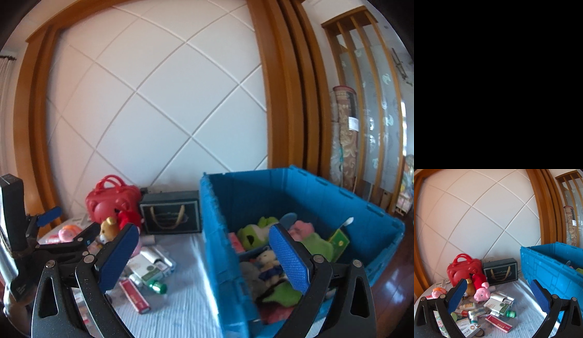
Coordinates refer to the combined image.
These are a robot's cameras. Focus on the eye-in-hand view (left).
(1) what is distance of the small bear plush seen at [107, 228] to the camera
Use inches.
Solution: 22.4 inches
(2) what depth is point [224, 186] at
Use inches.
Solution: 24.8 inches
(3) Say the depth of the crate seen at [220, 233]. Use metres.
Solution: 0.249 metres
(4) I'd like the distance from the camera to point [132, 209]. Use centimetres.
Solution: 66.1 centimetres
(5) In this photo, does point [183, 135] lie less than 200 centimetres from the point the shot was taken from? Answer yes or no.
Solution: Yes
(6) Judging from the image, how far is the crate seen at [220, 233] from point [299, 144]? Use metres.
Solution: 0.794 metres
